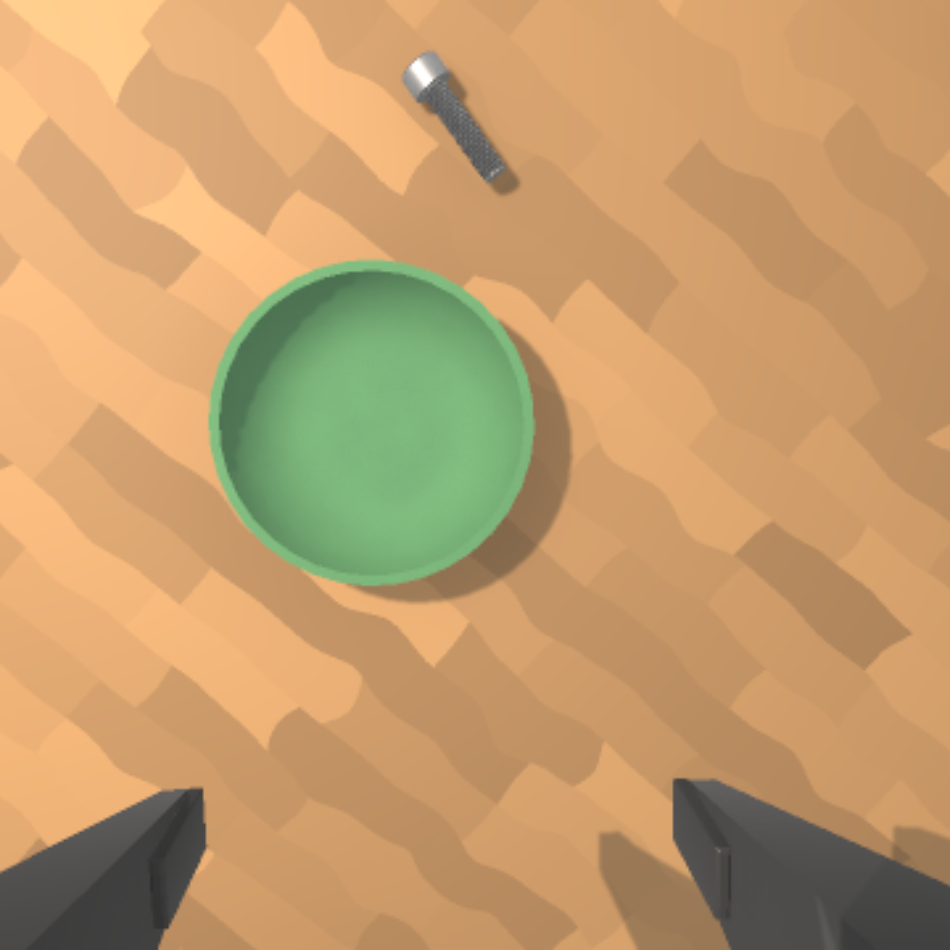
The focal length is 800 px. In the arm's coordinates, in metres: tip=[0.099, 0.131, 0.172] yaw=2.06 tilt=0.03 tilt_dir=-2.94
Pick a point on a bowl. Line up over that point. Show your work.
Bowl: pixel (370, 423)
Where the gripper would land: (429, 593)
Offset right in the image ≈ -0.017 m
Offset up in the image ≈ 0.055 m
Image right, in the arm's axes = (cos(yaw), sin(yaw)) = (cos(2.06), sin(2.06)) = (-0.470, 0.883)
Image up, in the arm's axes = (-sin(yaw), cos(yaw)) = (-0.883, -0.470)
Move = offset right · image right + offset up · image up = -0.017 · (-0.470, 0.883) + 0.055 · (-0.883, -0.470) = (-0.041, -0.041) m
Target = tip + move = (0.099, 0.131) + (-0.041, -0.041) = (0.058, 0.090) m
Distance to move = √((-0.041)² + (-0.041)²) = 0.058 m
Lined up already (within 0.02 m)? 0.058 ≥ 0.02, so no
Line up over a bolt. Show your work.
Bolt: pixel (452, 112)
Where the gripper would land: (429, 593)
Offset right in the image ≈ 0.010 m
Offset up in the image ≈ 0.144 m
Image right, in the arm's axes = (cos(yaw), sin(yaw)) = (cos(2.06), sin(2.06)) = (-0.470, 0.883)
Image up, in the arm's axes = (-sin(yaw), cos(yaw)) = (-0.883, -0.470)
Move = offset right · image right + offset up · image up = 0.010 · (-0.470, 0.883) + 0.144 · (-0.883, -0.470) = (-0.132, -0.059) m
Target = tip + move = (0.099, 0.131) + (-0.132, -0.059) = (-0.033, 0.072) m
Distance to move = √((-0.132)² + (-0.059)²) = 0.145 m
Lined up already (within 0.02 m)? 0.145 ≥ 0.02, so no
